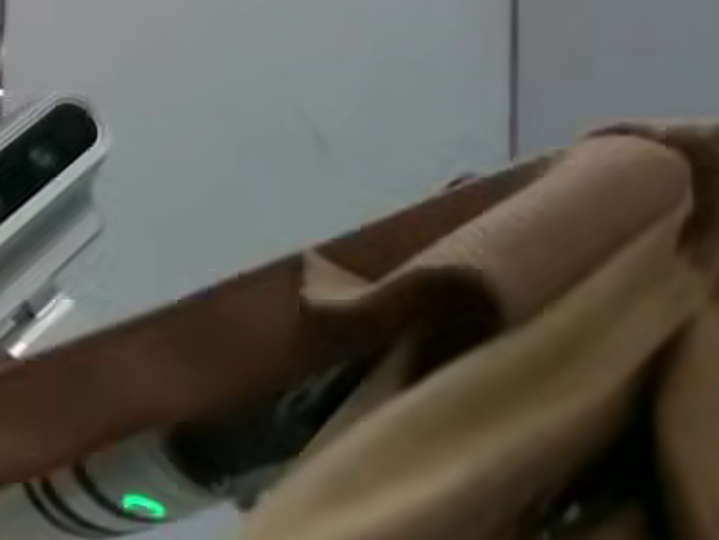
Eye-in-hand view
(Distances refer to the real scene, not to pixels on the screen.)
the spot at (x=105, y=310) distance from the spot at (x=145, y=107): 0.153 m
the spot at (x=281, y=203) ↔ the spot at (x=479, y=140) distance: 0.185 m
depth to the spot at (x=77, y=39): 0.843 m
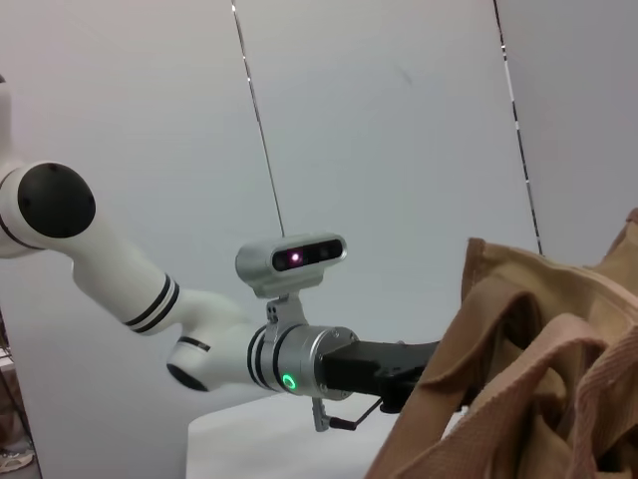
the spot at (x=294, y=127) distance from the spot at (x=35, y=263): 0.421 m
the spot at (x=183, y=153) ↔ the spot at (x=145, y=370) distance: 0.329 m
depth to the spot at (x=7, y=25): 0.826 m
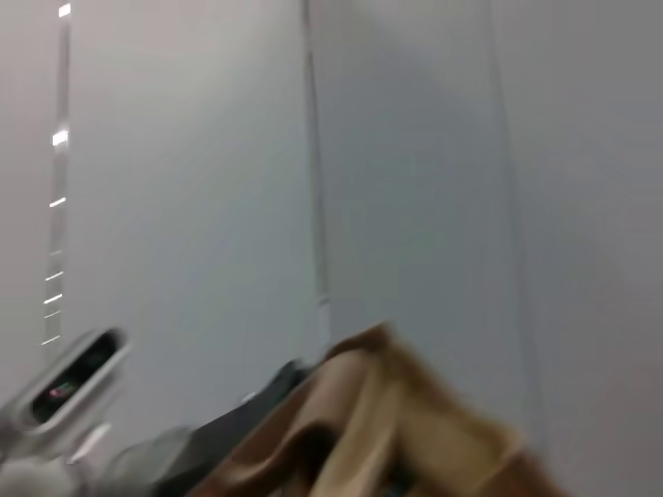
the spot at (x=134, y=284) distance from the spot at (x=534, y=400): 0.566 m
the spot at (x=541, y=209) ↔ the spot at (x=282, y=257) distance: 0.456 m
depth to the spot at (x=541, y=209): 0.725 m
